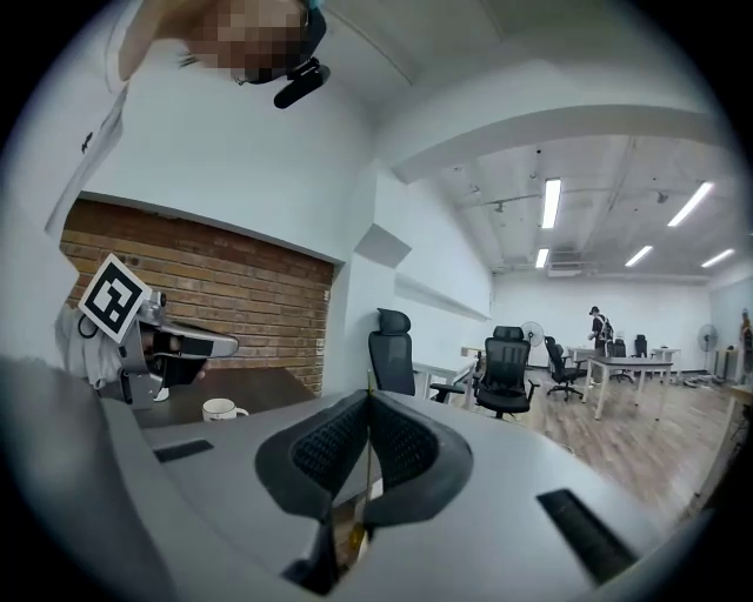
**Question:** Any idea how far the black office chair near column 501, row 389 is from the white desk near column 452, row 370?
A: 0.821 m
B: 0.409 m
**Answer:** A: 0.821 m

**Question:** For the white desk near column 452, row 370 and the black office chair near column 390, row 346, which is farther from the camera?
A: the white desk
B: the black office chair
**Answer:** A: the white desk

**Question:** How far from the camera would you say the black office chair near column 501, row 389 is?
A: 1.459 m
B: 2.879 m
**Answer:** A: 1.459 m

